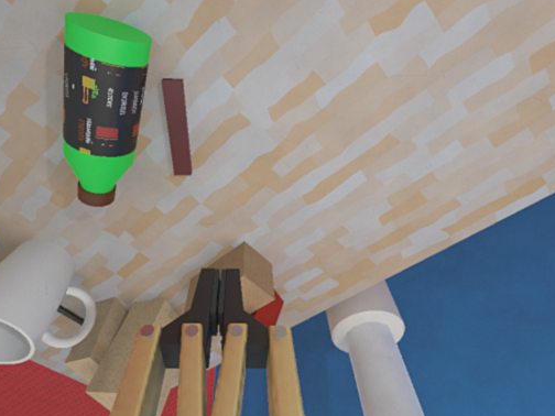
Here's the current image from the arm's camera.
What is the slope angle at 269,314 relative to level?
90°.
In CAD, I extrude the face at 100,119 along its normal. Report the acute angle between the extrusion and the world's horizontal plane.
75°.
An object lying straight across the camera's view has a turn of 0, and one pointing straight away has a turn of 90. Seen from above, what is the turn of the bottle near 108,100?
69°.
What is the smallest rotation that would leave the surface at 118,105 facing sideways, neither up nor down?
52°.
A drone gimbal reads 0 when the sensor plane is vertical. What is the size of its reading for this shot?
55°.
